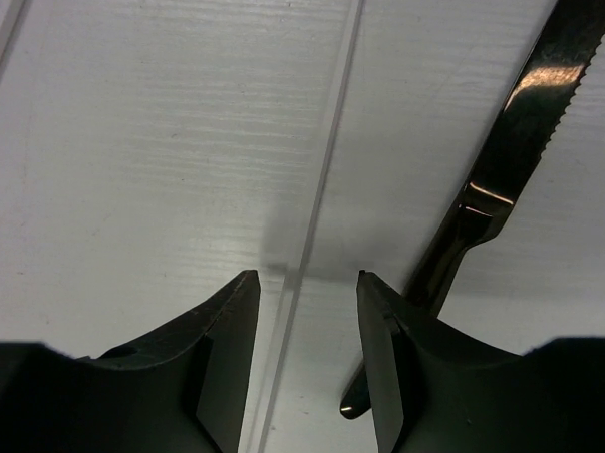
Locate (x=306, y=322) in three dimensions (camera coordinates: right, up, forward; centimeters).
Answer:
(0.2, -4.0, 16.7)

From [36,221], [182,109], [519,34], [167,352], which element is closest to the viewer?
[167,352]

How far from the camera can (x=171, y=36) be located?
0.132 metres

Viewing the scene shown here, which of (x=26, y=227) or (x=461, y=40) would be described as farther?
(x=26, y=227)

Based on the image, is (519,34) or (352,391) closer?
(519,34)

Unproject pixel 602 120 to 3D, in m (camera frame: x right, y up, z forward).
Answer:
(0.096, 0.034, 0.124)

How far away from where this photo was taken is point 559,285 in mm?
146

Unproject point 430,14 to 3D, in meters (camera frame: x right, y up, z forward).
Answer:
(0.039, 0.065, 0.120)

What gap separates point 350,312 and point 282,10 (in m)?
0.113

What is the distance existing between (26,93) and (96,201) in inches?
1.80

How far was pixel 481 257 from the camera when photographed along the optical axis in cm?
14.6

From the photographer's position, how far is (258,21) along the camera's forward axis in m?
0.127

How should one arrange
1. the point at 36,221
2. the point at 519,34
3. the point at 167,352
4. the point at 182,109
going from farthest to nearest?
the point at 36,221 → the point at 182,109 → the point at 519,34 → the point at 167,352

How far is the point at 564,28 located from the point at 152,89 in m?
0.133

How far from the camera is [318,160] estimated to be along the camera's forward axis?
0.141 m

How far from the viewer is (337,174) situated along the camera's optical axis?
0.142 m

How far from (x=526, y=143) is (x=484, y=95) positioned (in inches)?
0.83

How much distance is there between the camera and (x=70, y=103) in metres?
0.145

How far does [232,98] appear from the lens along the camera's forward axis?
0.449 feet

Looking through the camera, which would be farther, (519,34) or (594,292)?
(594,292)

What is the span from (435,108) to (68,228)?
0.151 metres

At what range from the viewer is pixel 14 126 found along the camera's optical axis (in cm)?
15.1

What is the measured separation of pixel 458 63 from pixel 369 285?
0.076 meters
